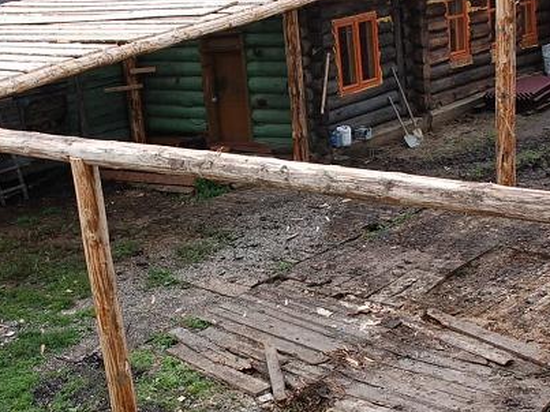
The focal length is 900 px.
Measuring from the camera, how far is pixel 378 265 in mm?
10477

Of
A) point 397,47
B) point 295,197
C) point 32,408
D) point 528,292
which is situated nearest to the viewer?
point 32,408

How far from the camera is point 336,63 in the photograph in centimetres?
1500

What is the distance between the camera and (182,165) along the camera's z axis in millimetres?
6424

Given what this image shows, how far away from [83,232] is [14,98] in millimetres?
8595

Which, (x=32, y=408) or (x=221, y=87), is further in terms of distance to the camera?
(x=221, y=87)

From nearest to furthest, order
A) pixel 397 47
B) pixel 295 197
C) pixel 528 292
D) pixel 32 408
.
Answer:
1. pixel 32 408
2. pixel 528 292
3. pixel 295 197
4. pixel 397 47

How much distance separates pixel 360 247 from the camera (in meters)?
11.1

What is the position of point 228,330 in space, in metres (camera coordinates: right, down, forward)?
(-0.47, 1.26, 9.04)

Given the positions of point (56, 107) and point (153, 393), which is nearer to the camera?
point (153, 393)

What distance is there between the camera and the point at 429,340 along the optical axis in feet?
27.9

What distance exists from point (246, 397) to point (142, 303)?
2.56 m

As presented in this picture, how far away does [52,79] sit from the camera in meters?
9.23

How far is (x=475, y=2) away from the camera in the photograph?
1807 cm

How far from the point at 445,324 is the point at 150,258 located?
423 cm

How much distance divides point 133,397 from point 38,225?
20.9 ft

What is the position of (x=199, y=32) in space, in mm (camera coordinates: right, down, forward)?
(-870, -2001, 10441)

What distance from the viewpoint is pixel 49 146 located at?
23.6ft

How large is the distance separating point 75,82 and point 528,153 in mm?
7620

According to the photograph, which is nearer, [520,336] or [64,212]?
[520,336]

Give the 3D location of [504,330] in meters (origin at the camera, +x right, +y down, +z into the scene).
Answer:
(2.16, 1.18, 8.51)

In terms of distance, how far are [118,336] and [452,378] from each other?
9.40ft

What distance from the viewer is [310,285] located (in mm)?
10117
